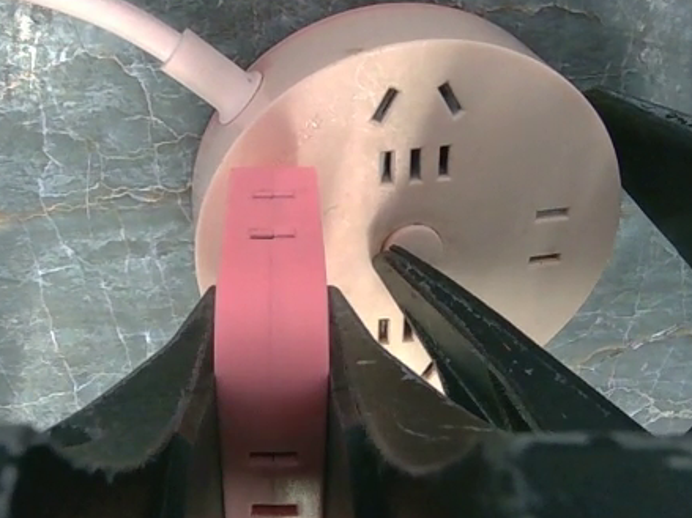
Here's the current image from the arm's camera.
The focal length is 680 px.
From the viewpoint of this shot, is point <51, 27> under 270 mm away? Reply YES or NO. YES
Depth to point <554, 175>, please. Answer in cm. Depth: 15.4 cm.
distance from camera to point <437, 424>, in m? Estimated at 0.080 m.
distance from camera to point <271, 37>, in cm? Roughly 15.4 cm.
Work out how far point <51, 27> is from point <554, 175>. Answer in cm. Approximately 11.6 cm.
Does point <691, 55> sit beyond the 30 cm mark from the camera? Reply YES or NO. NO
